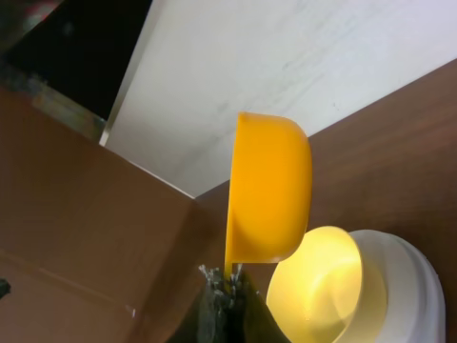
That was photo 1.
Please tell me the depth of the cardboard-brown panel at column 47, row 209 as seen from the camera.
about 90.7 cm

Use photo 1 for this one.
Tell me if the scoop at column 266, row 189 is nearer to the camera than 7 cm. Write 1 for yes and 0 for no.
0

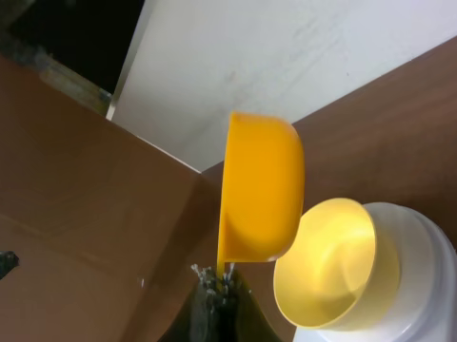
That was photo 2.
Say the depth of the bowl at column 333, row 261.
about 31.5 cm

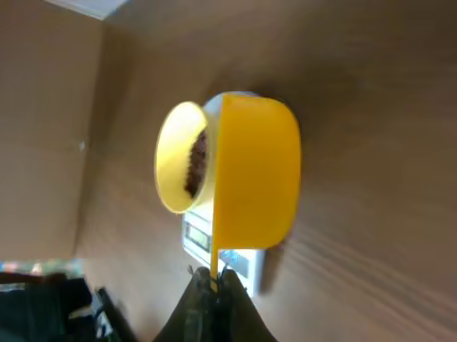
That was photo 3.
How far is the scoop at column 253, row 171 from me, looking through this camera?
about 10.2 cm

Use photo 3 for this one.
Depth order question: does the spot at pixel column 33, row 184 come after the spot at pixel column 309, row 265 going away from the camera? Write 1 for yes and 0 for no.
1

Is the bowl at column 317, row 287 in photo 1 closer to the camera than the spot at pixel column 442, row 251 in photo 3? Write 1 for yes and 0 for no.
0

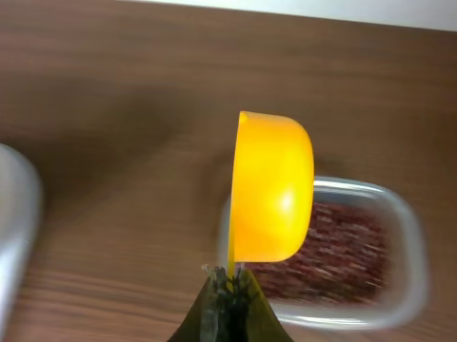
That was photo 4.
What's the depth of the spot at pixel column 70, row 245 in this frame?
about 31.9 cm

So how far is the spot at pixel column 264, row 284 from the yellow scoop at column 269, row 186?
about 18.9 cm

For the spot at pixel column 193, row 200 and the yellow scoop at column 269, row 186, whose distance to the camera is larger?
the spot at pixel column 193, row 200

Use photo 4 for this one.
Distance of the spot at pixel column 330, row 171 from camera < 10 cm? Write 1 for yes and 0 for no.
0

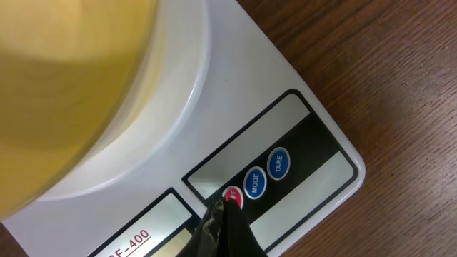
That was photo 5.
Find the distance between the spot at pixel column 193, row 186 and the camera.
about 10.9 cm

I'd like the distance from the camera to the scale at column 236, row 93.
about 10.8 cm

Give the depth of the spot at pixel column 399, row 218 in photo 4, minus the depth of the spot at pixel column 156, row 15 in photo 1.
-26.7 cm

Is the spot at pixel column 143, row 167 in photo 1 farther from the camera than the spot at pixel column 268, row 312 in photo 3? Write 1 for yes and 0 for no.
1

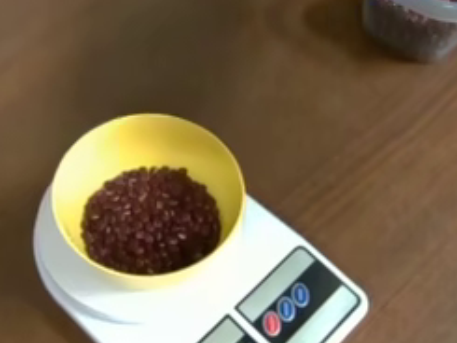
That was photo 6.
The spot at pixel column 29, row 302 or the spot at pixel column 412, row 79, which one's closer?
the spot at pixel column 29, row 302

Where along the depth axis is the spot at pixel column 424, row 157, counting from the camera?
about 51.4 cm

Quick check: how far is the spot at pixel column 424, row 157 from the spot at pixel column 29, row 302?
about 32.7 cm

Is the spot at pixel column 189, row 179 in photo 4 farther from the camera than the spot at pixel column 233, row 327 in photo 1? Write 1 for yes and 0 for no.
1

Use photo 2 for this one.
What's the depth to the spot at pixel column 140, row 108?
about 89.9 cm

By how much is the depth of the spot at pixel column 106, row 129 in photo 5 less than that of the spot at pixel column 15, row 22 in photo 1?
75.8 cm

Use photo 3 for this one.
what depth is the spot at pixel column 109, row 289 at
about 73.1 cm

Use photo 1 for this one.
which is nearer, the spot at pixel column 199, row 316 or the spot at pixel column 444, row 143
the spot at pixel column 199, row 316

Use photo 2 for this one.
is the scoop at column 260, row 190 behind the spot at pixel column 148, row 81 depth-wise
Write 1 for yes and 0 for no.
0

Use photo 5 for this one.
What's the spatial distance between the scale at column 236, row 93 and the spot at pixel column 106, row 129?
about 5.7 cm

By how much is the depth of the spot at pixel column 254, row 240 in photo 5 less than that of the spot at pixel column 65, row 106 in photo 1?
97.4 cm

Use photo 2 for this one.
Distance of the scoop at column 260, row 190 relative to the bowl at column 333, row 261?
about 24.6 cm

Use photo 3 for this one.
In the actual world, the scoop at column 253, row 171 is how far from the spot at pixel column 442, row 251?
about 18.1 cm

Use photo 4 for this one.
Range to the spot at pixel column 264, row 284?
about 26.6 cm

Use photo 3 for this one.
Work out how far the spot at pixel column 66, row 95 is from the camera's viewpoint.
about 94.6 cm

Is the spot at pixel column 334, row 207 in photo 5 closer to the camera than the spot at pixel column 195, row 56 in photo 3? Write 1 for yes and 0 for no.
1

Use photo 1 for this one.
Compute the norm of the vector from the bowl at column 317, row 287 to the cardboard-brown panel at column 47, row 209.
about 85.4 cm

